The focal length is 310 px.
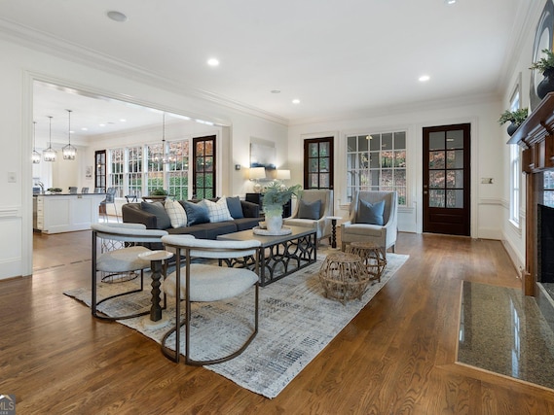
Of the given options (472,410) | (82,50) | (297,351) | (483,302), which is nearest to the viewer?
(472,410)

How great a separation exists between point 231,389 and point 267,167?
6.35 metres

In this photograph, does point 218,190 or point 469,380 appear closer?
point 469,380

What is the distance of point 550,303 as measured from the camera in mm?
2570

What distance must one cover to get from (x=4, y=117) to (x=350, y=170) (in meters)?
6.39

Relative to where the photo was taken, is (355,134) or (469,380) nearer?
(469,380)

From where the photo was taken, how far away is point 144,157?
9183 millimetres

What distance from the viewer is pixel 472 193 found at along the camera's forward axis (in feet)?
20.6

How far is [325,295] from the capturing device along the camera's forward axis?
2.86 metres

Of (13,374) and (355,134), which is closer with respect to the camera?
(13,374)

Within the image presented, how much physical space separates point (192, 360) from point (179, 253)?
2.09ft

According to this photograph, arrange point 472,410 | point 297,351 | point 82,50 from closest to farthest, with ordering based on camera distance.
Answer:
point 472,410 < point 297,351 < point 82,50

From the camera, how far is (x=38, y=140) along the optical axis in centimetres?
940

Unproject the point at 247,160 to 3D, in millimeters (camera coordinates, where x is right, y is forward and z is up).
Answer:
(-667, 7006, 1052)

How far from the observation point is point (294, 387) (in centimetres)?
160

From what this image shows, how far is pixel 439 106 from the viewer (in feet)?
21.4

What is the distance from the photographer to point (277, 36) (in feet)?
11.9

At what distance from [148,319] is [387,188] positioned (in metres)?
6.10

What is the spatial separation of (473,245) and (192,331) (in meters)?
5.20

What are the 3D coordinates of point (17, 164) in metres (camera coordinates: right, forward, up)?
(-2.87, 3.34, 0.47)

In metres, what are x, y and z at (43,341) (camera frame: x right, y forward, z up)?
(-1.53, 1.98, -0.88)

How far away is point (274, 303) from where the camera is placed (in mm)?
2683

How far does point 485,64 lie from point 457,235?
326 centimetres
